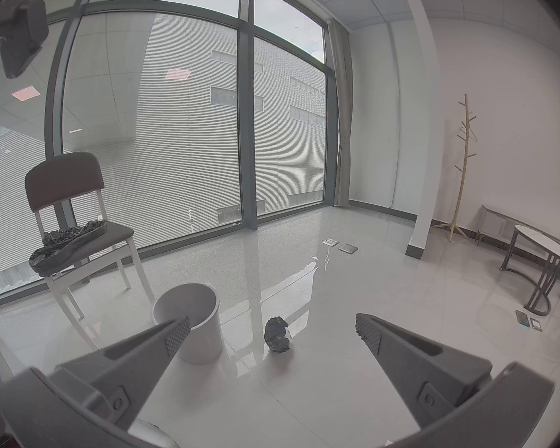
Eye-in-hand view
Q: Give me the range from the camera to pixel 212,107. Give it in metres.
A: 1.28 metres
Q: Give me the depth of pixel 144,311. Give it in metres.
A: 0.66 metres
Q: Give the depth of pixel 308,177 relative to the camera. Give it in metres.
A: 2.35 metres
